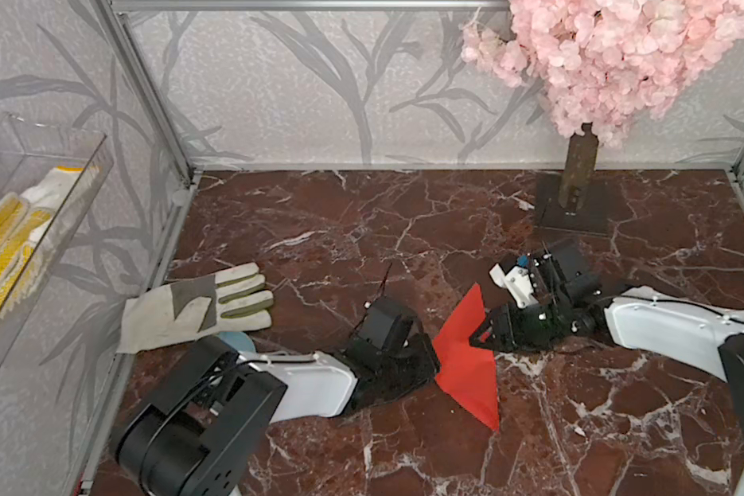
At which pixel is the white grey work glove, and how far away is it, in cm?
(235, 299), 101.9 cm
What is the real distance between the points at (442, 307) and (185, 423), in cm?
57.3
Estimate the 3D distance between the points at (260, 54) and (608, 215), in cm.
72.7
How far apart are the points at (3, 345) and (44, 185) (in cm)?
23.0
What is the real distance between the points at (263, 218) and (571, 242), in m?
0.650
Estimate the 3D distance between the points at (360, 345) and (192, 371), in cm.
27.7
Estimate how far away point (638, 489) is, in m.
0.836
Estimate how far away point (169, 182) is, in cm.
123.5
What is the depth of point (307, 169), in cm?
124.1
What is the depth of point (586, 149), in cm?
102.8
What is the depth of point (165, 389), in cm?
49.5
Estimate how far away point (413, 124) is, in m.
1.191
